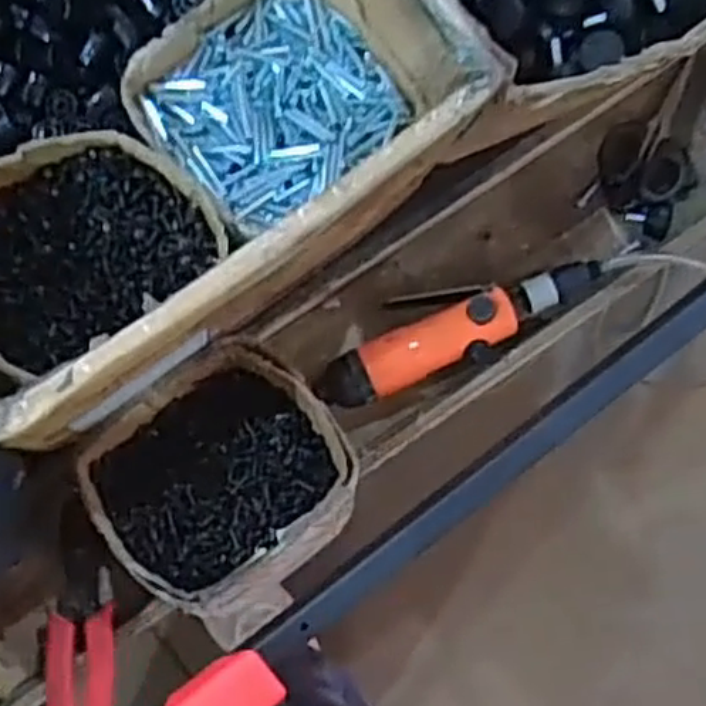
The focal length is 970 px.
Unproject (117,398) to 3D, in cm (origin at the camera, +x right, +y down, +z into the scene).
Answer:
(-15.3, 3.0, 62.2)

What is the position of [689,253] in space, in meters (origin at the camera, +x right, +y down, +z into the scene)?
(0.255, -0.073, 0.767)

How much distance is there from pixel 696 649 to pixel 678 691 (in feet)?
0.340

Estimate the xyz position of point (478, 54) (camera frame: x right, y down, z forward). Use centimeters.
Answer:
(6.6, -15.9, 55.1)

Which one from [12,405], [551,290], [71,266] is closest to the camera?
[12,405]

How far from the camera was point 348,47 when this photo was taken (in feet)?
2.166

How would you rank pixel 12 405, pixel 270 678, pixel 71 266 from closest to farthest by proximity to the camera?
pixel 270 678 < pixel 12 405 < pixel 71 266

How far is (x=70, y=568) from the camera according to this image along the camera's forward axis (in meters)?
0.670

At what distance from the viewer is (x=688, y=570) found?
5.455ft

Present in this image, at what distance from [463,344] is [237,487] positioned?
195mm

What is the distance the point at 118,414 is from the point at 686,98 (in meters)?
0.522

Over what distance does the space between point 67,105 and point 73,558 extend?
30.8 centimetres

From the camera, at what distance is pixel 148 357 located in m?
0.522

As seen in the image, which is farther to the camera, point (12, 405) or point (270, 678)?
point (12, 405)

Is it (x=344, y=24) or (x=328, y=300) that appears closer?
(x=344, y=24)

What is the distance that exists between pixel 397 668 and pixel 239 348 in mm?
847

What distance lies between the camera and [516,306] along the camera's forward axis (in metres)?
0.724

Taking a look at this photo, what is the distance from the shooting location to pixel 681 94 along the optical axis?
82.1 centimetres

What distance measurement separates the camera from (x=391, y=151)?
534mm

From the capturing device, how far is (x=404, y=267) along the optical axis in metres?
0.758

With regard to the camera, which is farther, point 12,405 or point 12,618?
point 12,618

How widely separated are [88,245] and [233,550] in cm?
21.9

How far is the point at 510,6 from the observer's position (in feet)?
2.183
